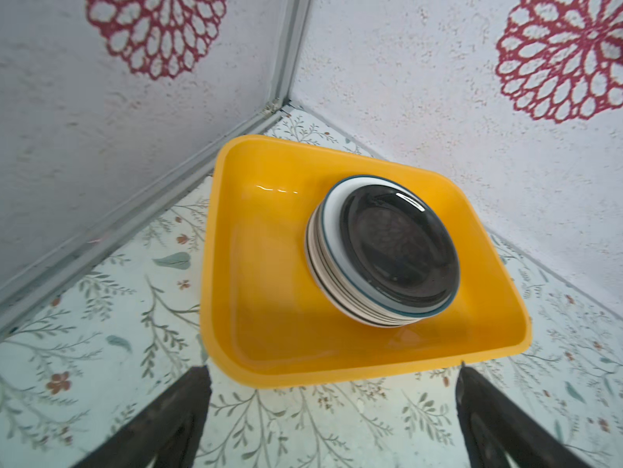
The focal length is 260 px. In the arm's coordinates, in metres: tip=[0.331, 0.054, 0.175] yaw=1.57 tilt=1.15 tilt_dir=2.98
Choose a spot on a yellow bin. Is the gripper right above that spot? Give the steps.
Yellow bin: at (279, 338)
Spot straight below the gripper: (261, 420)
Offset right in the picture ≈ 0.008 m
Offset up in the picture ≈ 0.063 m
Picture right, in the arm's axes = (cos(yaw), sin(yaw)) = (cos(1.57), sin(1.57)) = (0.001, 1.000)
Picture up, in the arm's axes = (-sin(yaw), cos(yaw)) = (-1.000, 0.001)
Move = offset right × picture right + offset up × picture up = 0.008 × (0.001, 1.000) + 0.063 × (-1.000, 0.001) = (-0.063, 0.008) m
Target = tip + move = (0.331, 0.054) + (-0.063, 0.008) = (0.268, 0.062) m
Distance to move = √((-0.063)² + 0.008²) = 0.064 m
Lined up (within 0.02 m)? 0.064 ≥ 0.02, so no
